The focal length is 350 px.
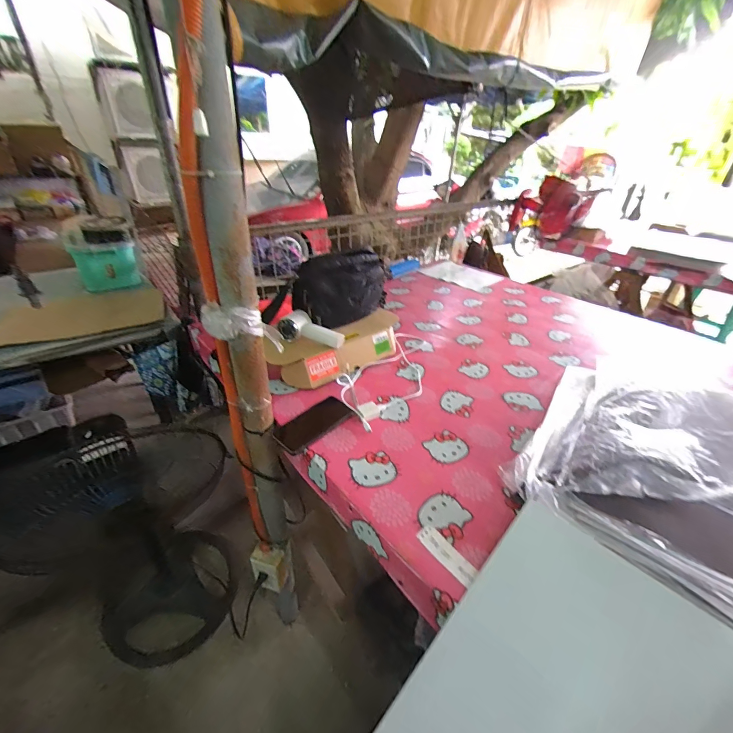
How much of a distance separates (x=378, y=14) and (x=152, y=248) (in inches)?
54.36

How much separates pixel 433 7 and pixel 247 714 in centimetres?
256.8

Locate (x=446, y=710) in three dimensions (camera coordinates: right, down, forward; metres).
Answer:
(0.089, 0.386, 0.393)

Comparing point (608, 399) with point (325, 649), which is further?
point (325, 649)

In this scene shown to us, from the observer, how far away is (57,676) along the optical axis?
3.257 feet

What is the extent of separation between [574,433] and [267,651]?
1.088 m

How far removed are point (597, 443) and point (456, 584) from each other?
35.7cm

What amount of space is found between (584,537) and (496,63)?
2.054 metres

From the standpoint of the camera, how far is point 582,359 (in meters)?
0.967

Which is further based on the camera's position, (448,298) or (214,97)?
(448,298)

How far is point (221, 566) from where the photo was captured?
1306mm

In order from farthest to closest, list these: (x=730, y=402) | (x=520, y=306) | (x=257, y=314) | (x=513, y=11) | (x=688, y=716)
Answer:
1. (x=513, y=11)
2. (x=520, y=306)
3. (x=730, y=402)
4. (x=257, y=314)
5. (x=688, y=716)

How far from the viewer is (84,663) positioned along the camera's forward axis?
102.2cm

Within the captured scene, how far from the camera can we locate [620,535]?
0.495 m

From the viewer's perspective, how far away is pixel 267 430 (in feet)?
2.309

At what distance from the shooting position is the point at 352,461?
638mm

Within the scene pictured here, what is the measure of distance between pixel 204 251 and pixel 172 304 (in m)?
1.090

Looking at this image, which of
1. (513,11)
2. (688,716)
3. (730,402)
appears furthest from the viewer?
(513,11)

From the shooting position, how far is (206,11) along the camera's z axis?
366 millimetres

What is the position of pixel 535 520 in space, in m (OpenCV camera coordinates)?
(0.228, 0.209, 0.475)

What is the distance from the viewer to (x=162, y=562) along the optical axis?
3.900 feet

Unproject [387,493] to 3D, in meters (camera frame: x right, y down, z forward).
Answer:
(0.035, 0.213, 0.588)

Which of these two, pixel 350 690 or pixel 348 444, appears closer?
pixel 348 444
